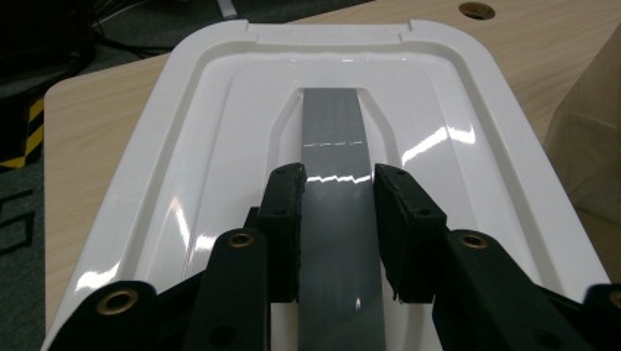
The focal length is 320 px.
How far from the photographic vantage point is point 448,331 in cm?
6.8

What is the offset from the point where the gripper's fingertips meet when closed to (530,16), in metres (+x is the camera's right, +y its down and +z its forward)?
(0.301, -0.232, 0.331)

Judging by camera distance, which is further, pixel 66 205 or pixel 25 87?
pixel 25 87

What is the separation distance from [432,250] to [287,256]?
3.5cm

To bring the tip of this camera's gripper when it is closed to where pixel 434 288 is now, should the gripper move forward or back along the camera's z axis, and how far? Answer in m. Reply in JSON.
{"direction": "back", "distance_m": 0.037}

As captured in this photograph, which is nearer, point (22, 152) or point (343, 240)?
point (343, 240)

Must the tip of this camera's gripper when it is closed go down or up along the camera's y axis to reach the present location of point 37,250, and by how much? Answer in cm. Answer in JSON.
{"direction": "down", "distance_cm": 21.0}

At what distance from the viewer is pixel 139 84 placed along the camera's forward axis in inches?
13.88

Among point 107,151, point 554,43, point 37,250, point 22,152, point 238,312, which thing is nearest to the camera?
point 238,312

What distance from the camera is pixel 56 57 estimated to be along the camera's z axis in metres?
1.364

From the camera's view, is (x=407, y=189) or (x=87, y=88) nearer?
(x=407, y=189)

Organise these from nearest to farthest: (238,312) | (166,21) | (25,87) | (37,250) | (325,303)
(238,312) < (325,303) < (37,250) < (25,87) < (166,21)

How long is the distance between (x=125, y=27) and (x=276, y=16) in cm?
75.4

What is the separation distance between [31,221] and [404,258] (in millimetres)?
1254

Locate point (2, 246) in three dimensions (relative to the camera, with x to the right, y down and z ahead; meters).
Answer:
(-0.899, 0.206, 0.922)

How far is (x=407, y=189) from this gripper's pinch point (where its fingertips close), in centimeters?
3.1

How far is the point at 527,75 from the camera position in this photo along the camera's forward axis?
36.9 cm

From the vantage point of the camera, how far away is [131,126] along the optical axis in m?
0.316

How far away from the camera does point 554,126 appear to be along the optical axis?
0.304m

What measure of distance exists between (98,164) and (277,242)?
11.19 inches

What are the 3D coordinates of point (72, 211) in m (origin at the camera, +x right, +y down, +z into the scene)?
(-0.200, 0.030, 0.264)

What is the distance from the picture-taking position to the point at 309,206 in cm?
10.2

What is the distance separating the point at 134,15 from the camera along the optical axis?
1.639 m

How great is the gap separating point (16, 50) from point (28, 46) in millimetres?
47

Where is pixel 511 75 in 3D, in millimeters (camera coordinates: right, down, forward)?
(235, -118, 369)

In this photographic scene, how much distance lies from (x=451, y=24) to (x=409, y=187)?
1.427 feet

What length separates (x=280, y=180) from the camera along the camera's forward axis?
0.093 metres
